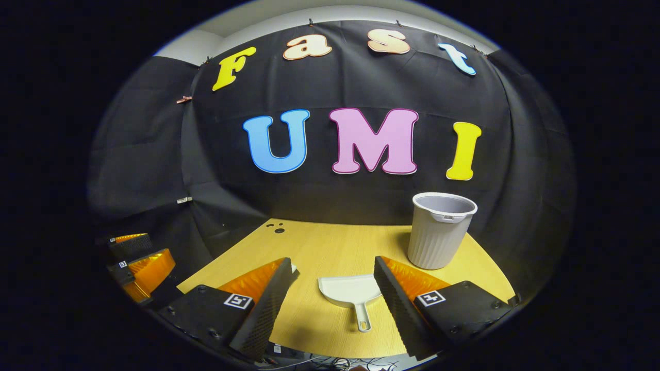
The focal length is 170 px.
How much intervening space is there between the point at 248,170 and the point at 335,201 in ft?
1.581

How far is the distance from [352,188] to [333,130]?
0.300 meters

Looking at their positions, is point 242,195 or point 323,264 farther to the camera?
point 242,195

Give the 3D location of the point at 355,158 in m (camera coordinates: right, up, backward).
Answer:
(0.104, 0.149, -0.679)

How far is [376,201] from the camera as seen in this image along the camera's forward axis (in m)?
0.738

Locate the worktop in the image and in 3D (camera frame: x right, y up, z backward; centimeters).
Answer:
[330,247], at (-0.3, -27.3, -64.6)

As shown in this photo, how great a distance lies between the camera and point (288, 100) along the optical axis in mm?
615

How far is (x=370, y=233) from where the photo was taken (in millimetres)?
748

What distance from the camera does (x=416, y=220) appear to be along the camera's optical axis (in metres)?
0.472

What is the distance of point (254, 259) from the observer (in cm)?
53.7

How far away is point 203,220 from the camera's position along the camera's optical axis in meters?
0.816

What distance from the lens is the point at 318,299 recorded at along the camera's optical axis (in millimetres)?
367

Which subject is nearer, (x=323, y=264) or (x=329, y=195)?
(x=323, y=264)

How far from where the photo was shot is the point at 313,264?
53.6cm

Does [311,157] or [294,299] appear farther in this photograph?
[311,157]

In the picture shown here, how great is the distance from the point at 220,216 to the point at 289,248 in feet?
1.736

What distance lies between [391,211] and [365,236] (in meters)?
0.183

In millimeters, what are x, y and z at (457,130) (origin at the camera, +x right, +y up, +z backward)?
(564, 299, -531)
